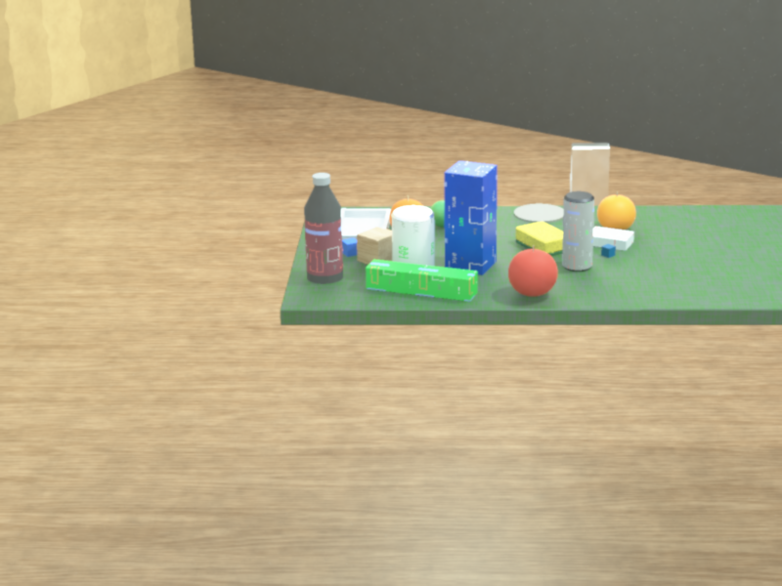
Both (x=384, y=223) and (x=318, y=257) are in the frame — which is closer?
(x=318, y=257)

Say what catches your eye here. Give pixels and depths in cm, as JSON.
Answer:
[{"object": "coaster", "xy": [539, 213], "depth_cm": 300.1}, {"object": "bottle", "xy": [323, 233], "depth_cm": 266.4}]

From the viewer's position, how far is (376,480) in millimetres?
3387

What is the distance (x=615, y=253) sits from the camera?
2.80 metres

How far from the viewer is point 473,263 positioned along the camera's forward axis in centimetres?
272.0

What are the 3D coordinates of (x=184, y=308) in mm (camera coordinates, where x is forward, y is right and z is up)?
(4290, -570, -42)

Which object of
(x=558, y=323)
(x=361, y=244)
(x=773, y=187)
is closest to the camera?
(x=558, y=323)

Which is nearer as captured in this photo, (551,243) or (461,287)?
(461,287)

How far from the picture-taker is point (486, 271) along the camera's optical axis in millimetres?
2736

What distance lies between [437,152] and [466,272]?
2.96 m

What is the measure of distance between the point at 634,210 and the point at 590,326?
4.119 feet

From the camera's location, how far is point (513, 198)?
5.08 m

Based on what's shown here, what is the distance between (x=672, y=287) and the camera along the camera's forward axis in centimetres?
265.6

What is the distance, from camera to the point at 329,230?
2.66 meters

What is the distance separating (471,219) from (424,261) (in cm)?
11.0

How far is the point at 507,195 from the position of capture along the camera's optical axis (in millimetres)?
5109

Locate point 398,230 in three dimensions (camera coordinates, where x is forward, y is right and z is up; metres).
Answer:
(2.692, 0.013, 0.107)

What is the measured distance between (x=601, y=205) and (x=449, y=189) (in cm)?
35.7
